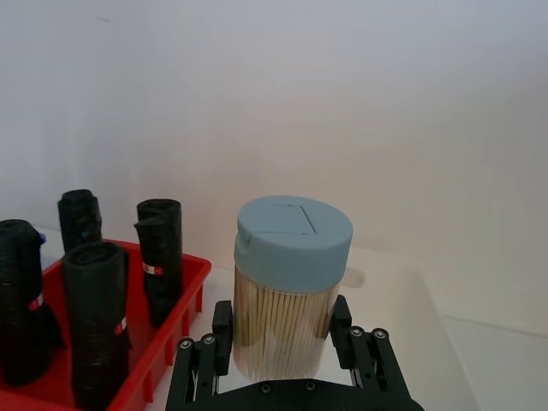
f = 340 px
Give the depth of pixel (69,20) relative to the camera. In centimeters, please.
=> 45.9
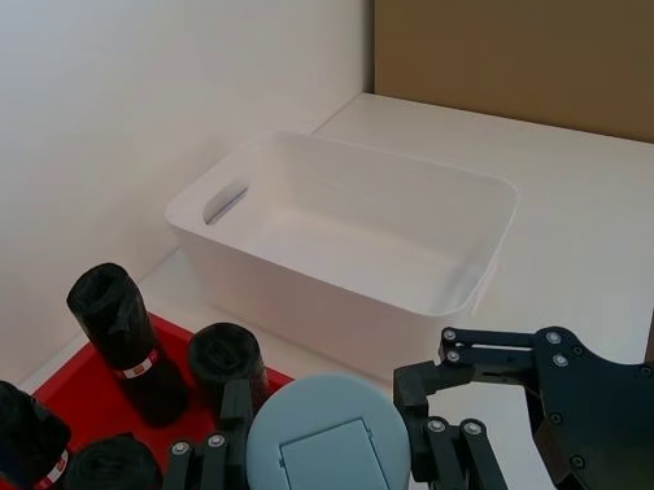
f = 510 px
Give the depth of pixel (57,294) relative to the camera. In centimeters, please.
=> 49.0
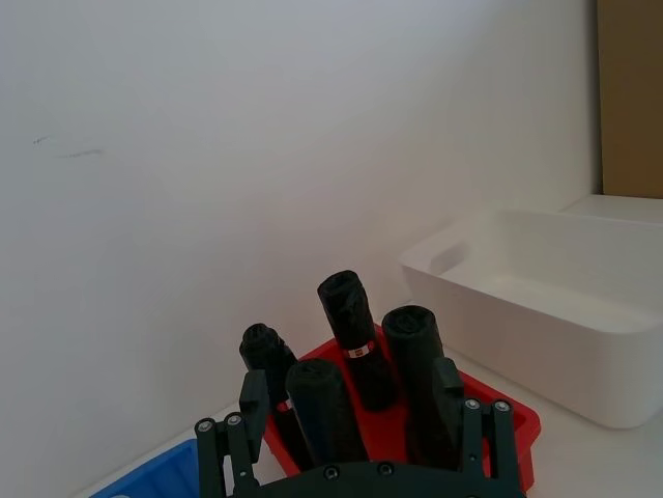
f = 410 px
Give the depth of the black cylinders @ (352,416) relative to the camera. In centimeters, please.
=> 29.2
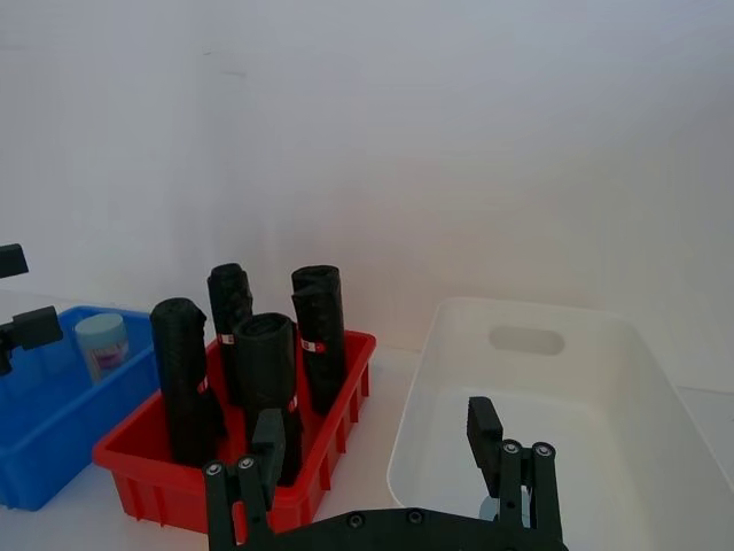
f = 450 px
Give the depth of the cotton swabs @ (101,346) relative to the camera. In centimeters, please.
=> 50.5
